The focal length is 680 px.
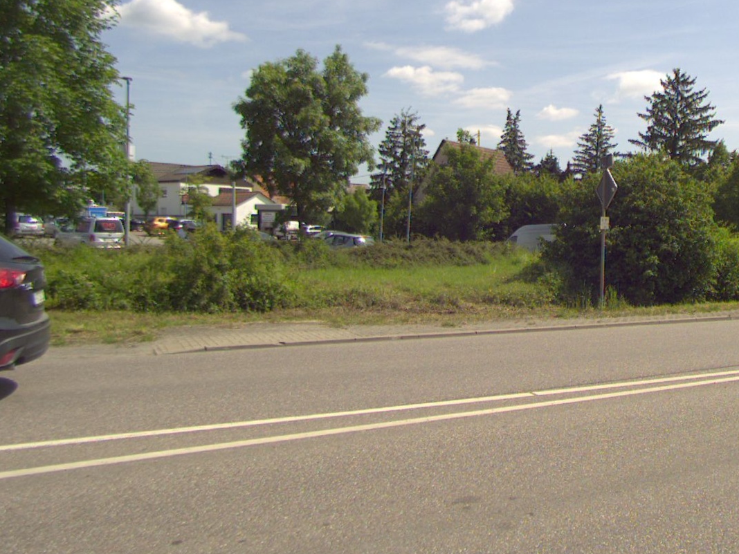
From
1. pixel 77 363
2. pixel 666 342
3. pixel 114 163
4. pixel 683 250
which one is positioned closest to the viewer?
pixel 77 363

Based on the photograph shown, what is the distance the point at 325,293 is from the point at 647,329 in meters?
7.99

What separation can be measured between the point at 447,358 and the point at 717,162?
55494 millimetres

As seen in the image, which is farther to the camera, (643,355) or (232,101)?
(232,101)

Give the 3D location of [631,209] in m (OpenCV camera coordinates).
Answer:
(7.86, -1.96, 19.50)

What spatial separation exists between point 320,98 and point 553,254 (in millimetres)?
11116

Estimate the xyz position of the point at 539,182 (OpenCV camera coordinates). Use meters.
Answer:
(12.52, -6.65, 48.87)

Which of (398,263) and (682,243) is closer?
(682,243)

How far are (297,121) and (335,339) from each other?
19.6 m

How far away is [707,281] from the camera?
20.3m

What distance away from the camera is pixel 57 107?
2234cm

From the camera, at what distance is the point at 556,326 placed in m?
11.1

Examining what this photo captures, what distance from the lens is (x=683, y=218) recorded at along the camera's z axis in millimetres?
18368

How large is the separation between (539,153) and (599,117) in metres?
7.30

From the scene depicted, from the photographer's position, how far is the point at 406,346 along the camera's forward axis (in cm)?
916

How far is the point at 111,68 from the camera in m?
21.7

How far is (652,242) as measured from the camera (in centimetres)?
1889

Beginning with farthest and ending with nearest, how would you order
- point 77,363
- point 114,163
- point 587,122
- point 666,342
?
point 587,122 → point 114,163 → point 666,342 → point 77,363

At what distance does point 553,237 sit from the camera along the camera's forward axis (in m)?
20.5

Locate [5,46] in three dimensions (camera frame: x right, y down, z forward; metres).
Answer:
(-9.13, -5.70, 19.12)

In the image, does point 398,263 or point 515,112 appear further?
point 515,112

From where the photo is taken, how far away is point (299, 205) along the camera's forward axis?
27611 millimetres

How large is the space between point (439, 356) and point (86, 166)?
15791mm
